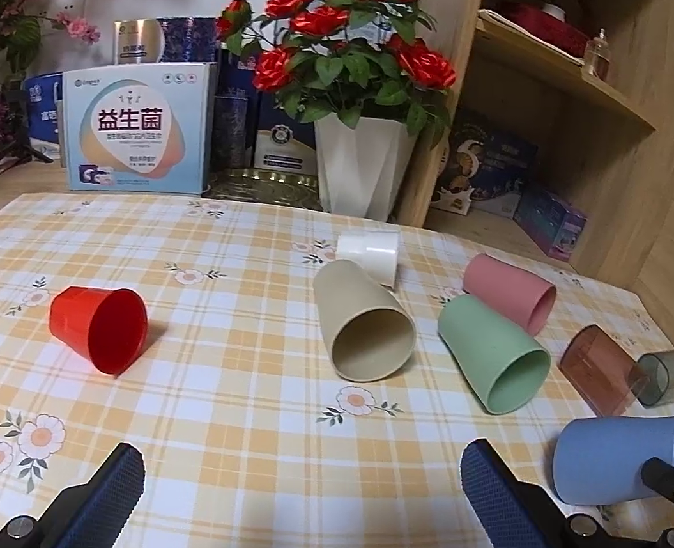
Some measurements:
The estimated depth of pixel column 224, row 98 from the camera is 0.679 meters.
The estimated depth of pixel column 366, row 1 from the camera is 0.400 meters.
The estimated depth of the rose pot located at column 367, row 162 from the camera is 0.567 meters.
The estimated depth of the blue cup located at column 616, row 460 from the camera is 0.201 meters.
The estimated depth of pixel column 563, row 497 from the camera is 0.232 meters.
The estimated depth of pixel column 461, row 297 from the camera is 0.364 meters.
